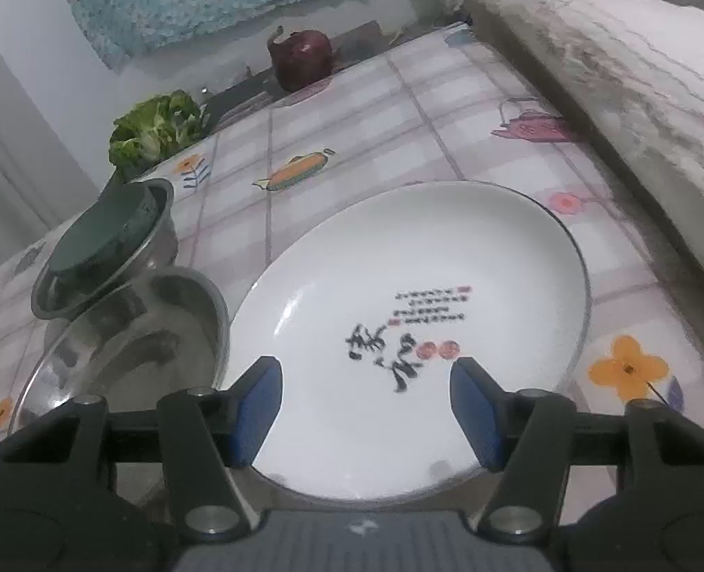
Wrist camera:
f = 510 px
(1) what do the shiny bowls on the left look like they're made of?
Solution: Shiny metal, likely stainless steel
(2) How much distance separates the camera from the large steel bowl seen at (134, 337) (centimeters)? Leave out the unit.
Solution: 34.7
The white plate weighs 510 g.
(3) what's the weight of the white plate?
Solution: 510 g
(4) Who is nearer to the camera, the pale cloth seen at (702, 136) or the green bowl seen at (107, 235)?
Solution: pale cloth
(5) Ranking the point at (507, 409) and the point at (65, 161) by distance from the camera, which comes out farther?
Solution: point at (65, 161)
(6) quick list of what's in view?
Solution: A white plate with dark writing, metal bowls, a green bowl, a red onion and a leafy green vegetable on a patterned tablecloth, with gripper fingers in front.
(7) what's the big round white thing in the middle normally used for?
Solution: Serving or eating food
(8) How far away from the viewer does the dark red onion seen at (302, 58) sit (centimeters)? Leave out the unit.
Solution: 65.4
